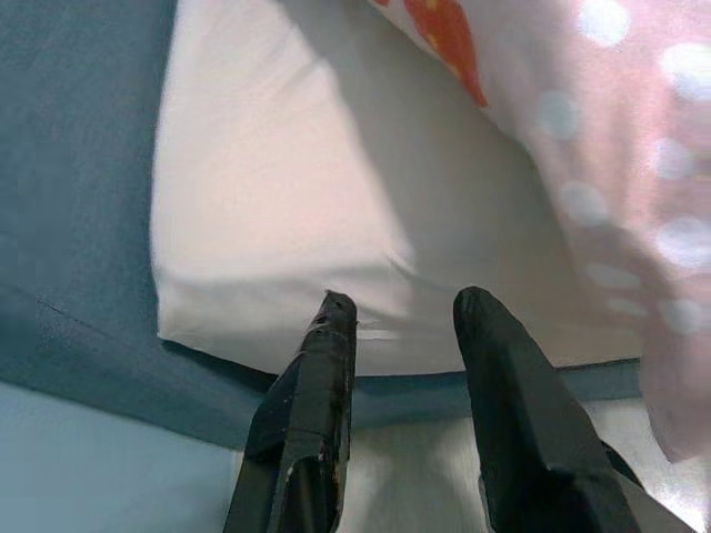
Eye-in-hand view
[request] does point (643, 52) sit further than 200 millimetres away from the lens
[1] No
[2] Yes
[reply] [1] No
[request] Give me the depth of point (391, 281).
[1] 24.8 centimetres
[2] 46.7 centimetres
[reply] [1] 24.8 centimetres
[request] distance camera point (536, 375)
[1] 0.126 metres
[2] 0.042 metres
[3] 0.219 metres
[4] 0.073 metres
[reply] [4] 0.073 metres
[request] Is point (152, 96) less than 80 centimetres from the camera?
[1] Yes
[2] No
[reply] [1] Yes
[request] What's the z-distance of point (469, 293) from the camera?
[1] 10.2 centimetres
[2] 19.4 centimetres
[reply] [1] 10.2 centimetres
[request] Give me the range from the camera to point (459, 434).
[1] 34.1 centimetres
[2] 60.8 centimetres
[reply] [2] 60.8 centimetres
